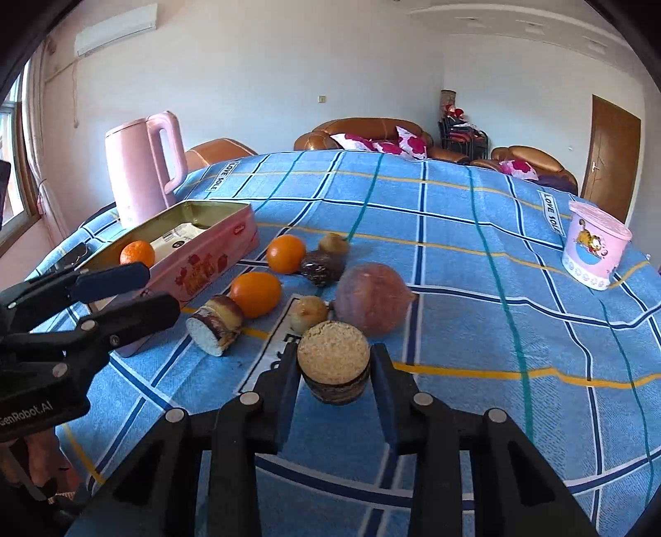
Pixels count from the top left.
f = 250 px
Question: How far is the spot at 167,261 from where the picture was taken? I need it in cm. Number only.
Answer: 17.3

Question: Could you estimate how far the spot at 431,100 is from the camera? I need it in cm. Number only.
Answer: 303.3

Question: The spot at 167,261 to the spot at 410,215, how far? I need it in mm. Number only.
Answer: 279

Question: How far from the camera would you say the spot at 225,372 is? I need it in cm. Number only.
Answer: 14.3

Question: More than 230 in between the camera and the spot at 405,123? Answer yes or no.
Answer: No.

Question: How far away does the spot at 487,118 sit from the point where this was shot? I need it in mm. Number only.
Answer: 2767

